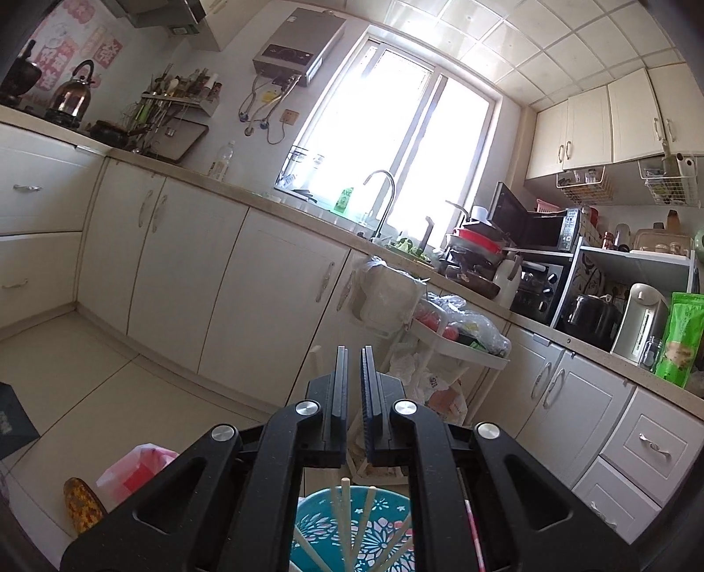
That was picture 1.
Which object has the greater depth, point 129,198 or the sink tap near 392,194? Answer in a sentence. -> The sink tap near 392,194 is deeper.
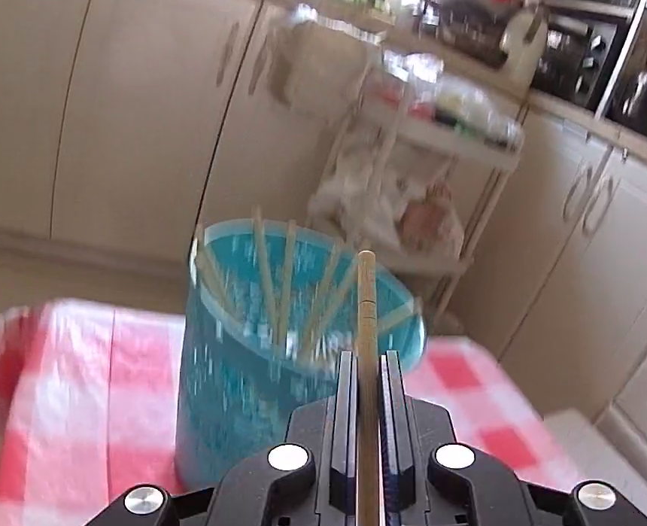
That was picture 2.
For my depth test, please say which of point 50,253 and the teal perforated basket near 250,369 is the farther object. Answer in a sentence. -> Point 50,253 is more distant.
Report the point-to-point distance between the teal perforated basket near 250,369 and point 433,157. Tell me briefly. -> Roughly 78.9 cm in a straight line.
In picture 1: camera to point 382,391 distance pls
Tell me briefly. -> 9.1 cm, roughly.
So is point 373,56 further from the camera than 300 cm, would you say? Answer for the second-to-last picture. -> no
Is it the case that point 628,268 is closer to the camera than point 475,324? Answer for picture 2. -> yes
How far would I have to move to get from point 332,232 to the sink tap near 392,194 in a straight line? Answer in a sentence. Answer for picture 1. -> They're about 60.6 cm apart.
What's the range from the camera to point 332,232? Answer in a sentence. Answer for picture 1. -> It's 88.0 cm away.
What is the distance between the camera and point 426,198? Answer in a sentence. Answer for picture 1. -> That's 153.7 cm.
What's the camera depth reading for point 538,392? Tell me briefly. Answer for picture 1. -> Looks like 72.0 cm.
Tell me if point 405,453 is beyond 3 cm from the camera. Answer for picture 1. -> yes
